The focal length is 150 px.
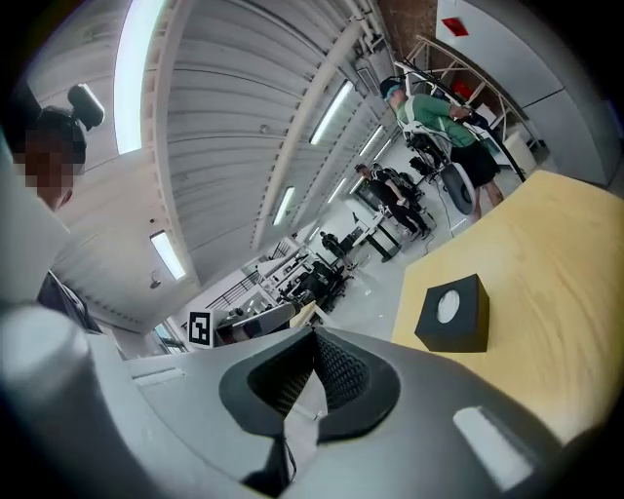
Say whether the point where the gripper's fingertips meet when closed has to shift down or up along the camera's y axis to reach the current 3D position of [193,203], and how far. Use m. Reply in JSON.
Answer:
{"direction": "up", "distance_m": 0.776}

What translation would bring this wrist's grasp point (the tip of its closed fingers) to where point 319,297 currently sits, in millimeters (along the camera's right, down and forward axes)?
(181, 1123, 3671)

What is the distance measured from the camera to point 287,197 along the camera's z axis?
308.7cm

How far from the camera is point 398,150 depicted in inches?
161.98

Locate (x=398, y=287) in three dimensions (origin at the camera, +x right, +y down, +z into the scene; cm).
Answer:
(116.8, 46.5, 182.7)

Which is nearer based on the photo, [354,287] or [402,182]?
[402,182]

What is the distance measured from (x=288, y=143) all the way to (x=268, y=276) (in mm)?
3149

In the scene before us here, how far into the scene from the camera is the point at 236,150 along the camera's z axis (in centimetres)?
166.6

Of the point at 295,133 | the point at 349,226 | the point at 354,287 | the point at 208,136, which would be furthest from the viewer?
the point at 349,226

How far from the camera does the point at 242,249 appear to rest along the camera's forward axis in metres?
3.99

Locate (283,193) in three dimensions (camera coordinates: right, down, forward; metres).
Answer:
(-0.707, -1.432, 3.368)

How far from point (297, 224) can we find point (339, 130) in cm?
294.3

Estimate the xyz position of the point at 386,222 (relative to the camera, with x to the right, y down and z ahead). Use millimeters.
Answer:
(2102, -863, 3905)

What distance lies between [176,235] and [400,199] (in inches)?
132.80

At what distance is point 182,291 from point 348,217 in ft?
16.13

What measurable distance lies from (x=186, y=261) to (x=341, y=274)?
148.27 inches

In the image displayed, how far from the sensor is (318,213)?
4713 millimetres

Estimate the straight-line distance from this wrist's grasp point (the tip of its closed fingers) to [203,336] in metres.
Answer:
0.19

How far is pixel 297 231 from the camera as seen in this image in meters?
4.73

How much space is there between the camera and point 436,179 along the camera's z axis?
12.573 ft

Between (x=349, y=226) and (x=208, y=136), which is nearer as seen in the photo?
(x=208, y=136)

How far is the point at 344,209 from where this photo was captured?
14.376 ft

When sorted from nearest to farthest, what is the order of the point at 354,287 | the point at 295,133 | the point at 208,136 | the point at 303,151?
the point at 208,136 → the point at 295,133 → the point at 303,151 → the point at 354,287

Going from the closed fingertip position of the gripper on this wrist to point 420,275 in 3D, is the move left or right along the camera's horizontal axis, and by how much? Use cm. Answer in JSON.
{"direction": "right", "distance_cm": 36.9}

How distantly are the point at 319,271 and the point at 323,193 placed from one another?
8.043 feet

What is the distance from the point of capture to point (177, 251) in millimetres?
1822

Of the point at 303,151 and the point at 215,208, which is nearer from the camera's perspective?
the point at 215,208
